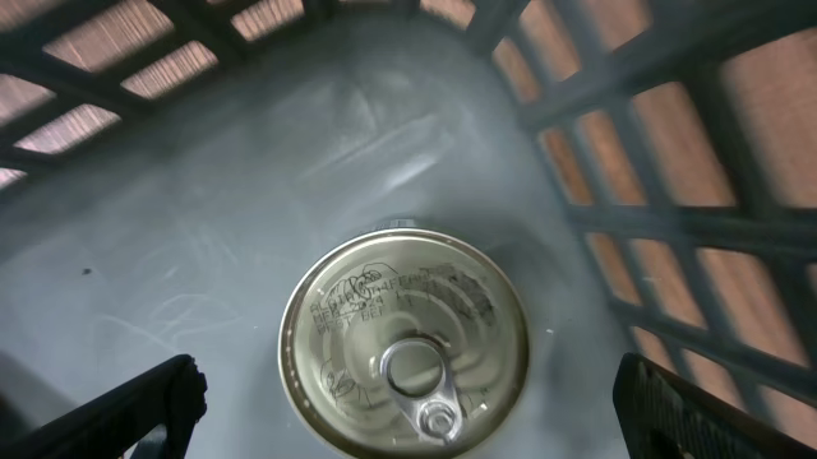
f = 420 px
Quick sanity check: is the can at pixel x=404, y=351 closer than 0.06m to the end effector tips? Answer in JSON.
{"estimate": true}
